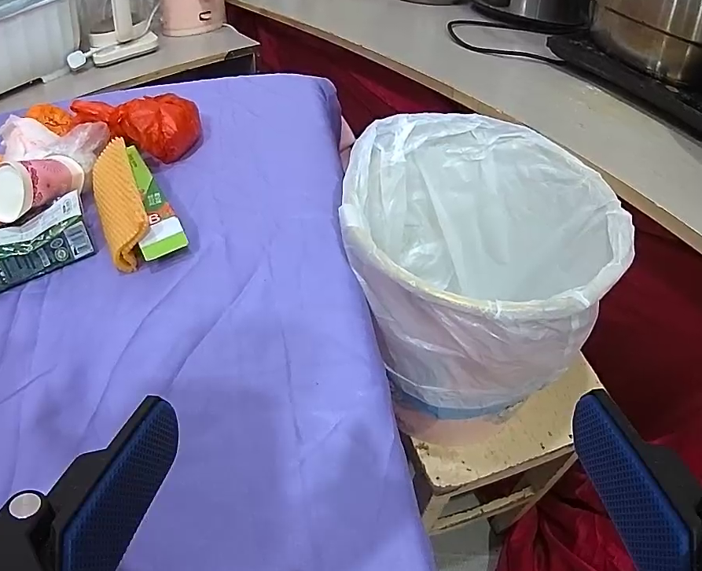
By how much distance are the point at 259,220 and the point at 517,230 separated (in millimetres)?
281

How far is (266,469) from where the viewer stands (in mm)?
260

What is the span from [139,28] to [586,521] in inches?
47.29

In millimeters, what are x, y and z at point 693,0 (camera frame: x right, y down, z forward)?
(417, -347, 410)

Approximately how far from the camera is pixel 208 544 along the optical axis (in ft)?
0.741

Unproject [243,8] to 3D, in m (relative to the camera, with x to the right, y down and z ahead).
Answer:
(-0.240, -0.593, 0.914)

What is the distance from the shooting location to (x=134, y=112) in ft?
1.413

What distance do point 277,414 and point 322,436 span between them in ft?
0.099

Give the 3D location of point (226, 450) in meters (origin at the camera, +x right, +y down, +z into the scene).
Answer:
(-0.073, 0.096, 0.266)

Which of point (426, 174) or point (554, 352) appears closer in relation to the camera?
point (554, 352)

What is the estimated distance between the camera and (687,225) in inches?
14.28

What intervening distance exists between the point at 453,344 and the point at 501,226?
23.2cm

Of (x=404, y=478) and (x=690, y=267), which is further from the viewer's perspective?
(x=690, y=267)

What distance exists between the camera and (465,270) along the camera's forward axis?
0.562 meters

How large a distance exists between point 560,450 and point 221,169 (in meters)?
0.482

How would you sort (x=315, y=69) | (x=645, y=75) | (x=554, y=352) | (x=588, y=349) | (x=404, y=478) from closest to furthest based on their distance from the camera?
(x=404, y=478) → (x=554, y=352) → (x=645, y=75) → (x=588, y=349) → (x=315, y=69)

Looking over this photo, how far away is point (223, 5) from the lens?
2.952ft

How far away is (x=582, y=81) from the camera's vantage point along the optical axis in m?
0.590

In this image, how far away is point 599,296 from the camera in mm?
315

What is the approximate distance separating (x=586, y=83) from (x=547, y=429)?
465 mm

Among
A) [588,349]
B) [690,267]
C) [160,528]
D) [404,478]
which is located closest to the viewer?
[160,528]

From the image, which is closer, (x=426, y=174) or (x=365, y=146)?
(x=365, y=146)

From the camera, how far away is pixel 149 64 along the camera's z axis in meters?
0.771
